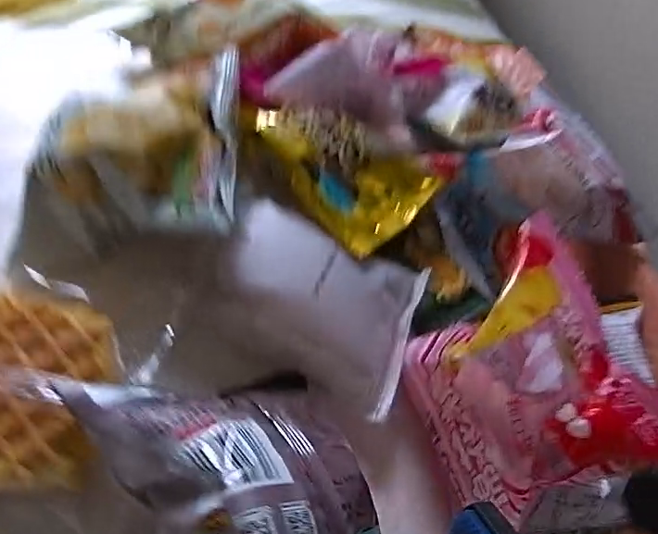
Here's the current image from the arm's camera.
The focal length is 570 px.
**Question:** camera-to-spot at pixel (x=2, y=15) minus camera-to-spot at pixel (x=365, y=111)?
(a) 20.1 cm
(b) 47.6 cm
(c) 30.9 cm
**Answer:** c

**Question:** How far is the spot at pixel (x=432, y=316) to the spot at pixel (x=2, y=15)?
(a) 122.0 cm
(b) 43.3 cm
(c) 72.7 cm
**Answer:** c

**Question:** Depth to the spot at pixel (x=360, y=40), please.
(a) 34.7 cm
(b) 73.1 cm
(c) 16.5 cm
**Answer:** a

**Question:** Check whether the distance from the camera to the spot at pixel (x=550, y=280) exceeds 40 cm.
(a) No
(b) Yes
**Answer:** a

